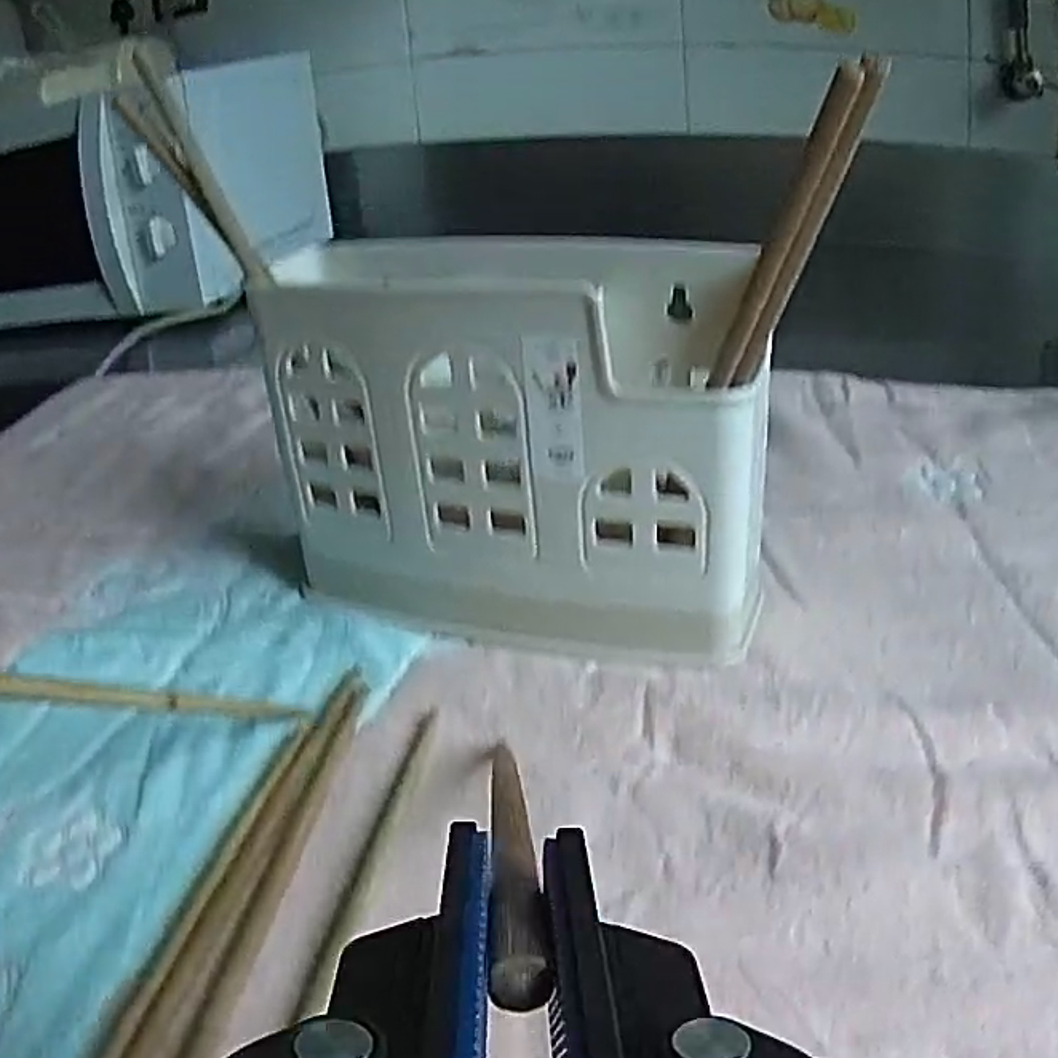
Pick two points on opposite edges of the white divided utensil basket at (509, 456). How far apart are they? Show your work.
Real size ~ 15.7 cm
Edge pixels: (499, 640), (512, 241)
Apparent size = sqrt((512 - 499)**2 + (640 - 241)**2) = 399 px
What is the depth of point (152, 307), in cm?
92.3
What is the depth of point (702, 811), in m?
0.301
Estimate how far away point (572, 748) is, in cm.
33.2
